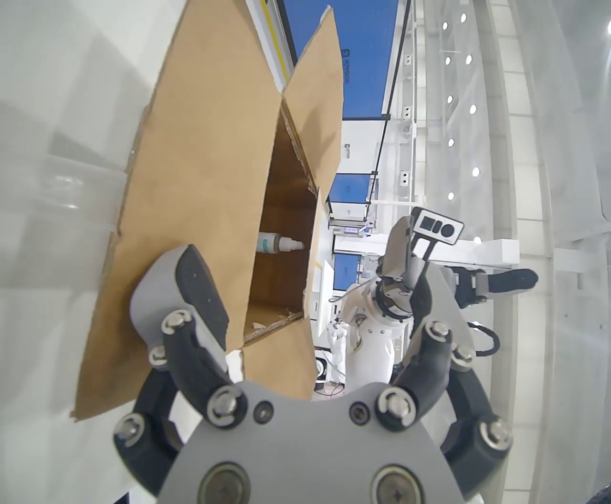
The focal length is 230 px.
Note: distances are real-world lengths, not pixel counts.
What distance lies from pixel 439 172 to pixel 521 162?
74.45 inches

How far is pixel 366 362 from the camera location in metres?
0.380

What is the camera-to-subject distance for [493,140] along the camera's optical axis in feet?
15.878

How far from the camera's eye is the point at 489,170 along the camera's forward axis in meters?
4.872

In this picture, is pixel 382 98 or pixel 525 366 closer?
pixel 382 98

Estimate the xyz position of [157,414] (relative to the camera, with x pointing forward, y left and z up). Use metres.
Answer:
(0.068, 0.049, -0.052)

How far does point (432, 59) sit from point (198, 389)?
8.604m

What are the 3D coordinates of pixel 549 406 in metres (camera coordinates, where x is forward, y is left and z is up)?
(3.561, -4.215, -2.776)

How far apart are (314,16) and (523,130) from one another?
504.9cm

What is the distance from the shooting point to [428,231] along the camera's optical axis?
30.8 centimetres

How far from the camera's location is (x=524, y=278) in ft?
0.655

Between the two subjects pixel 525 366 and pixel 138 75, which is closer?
pixel 138 75

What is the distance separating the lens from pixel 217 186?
0.142 metres

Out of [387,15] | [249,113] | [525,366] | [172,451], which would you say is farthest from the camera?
[525,366]

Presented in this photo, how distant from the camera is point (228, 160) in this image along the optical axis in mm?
150

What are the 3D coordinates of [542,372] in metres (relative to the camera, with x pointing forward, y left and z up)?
(3.808, -4.230, -2.242)

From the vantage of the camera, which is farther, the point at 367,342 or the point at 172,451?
the point at 367,342

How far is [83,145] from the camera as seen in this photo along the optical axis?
0.627ft

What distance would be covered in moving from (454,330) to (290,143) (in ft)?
0.872

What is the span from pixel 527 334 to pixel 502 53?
595.7 centimetres

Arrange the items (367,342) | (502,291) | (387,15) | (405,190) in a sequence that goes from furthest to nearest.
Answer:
(405,190) > (387,15) > (367,342) > (502,291)

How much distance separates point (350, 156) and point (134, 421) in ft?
13.149

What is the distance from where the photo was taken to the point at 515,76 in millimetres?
4416
